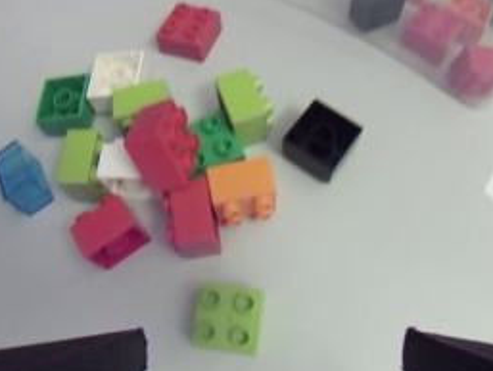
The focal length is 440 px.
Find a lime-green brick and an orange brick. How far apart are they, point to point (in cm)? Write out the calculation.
Lime-green brick: at (244, 104), depth ≈ 22.0 cm
Orange brick: at (240, 181), depth ≈ 20.8 cm
Difference in the image plane ≈ 4.2 cm
Depth difference = 22.0 - 20.8 = 1.2 cm
Distance = √(difference in the image plane² + depth difference²) = √(4.2² + 1.2²) = 4.4 cm
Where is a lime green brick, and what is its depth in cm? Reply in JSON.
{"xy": [140, 95], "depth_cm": 22.1}
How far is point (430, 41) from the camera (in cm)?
23.0
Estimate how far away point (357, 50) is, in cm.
27.0
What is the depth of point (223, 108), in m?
0.233
